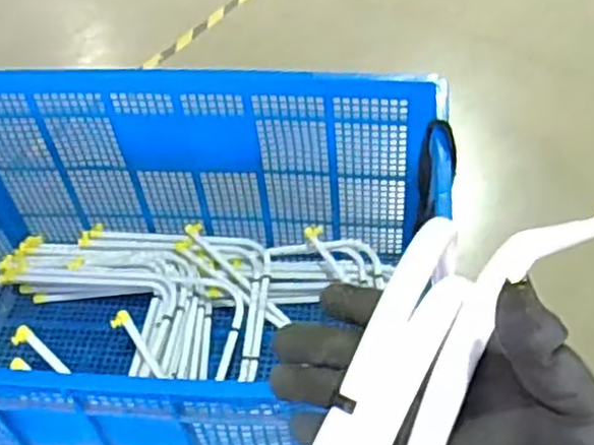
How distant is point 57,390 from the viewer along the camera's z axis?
1.00 m

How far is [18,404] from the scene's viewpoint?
1.04 m

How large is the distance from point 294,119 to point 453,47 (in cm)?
122.4

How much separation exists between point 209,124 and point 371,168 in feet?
1.18

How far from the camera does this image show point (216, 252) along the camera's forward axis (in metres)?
1.73

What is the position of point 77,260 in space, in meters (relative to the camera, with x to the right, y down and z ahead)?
(-0.508, 0.090, 1.661)

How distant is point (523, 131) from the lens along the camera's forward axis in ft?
7.64

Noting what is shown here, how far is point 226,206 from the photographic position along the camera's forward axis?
1.71 m

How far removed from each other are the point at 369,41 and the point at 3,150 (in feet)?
4.81

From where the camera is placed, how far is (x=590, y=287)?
186.6cm

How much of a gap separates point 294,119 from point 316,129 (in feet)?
0.17

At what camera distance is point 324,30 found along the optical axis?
9.063ft

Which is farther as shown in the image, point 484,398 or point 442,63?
point 442,63

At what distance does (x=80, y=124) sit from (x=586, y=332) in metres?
1.37

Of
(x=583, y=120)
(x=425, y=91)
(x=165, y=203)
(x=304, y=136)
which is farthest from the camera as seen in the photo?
(x=583, y=120)

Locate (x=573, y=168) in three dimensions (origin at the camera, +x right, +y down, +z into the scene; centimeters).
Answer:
(89.2, -17.4, 229.5)

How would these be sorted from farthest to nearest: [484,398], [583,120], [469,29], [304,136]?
[469,29] > [583,120] > [304,136] > [484,398]

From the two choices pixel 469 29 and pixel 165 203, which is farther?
pixel 469 29

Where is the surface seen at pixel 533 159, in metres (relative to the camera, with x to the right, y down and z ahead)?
(0.776, -0.206, 2.337)

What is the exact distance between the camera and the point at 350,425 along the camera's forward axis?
12.06 inches

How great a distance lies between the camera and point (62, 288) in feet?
5.60

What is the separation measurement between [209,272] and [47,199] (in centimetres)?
44.0

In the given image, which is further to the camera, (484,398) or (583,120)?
(583,120)
